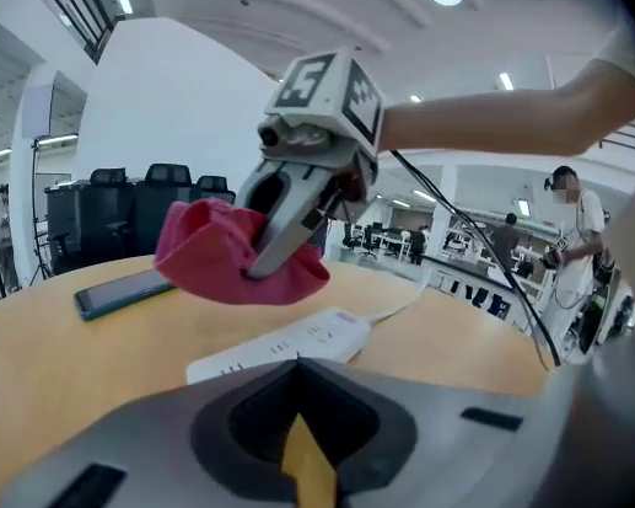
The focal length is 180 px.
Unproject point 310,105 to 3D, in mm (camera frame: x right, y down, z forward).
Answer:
(-3, -114, 122)

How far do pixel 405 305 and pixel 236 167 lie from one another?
2.484m

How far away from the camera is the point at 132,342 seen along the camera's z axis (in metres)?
0.122

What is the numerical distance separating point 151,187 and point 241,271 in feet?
5.196

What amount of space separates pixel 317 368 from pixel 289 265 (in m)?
0.104

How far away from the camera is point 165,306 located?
19.5 cm

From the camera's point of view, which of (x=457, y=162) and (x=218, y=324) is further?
(x=457, y=162)

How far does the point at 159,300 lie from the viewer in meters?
0.202

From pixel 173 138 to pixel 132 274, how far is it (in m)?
2.346

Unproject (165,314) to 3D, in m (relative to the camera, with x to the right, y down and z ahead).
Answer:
(-0.190, 0.074, 0.181)

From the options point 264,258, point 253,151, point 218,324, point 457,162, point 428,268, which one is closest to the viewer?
point 264,258

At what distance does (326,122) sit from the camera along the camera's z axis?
0.412ft

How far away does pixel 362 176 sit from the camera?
154mm

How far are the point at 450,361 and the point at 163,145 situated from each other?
2735mm

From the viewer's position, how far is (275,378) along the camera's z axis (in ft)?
0.267

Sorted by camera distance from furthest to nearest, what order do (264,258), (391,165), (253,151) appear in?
(391,165)
(253,151)
(264,258)

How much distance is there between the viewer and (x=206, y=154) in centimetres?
189.2

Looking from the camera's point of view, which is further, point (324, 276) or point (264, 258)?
point (324, 276)

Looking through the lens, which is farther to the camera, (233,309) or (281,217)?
(233,309)

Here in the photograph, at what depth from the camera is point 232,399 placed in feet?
0.182

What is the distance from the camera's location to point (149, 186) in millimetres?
1039

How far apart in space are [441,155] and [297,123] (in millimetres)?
4666

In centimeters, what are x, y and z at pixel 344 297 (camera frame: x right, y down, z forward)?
(5.4, 8.4, 36.0)
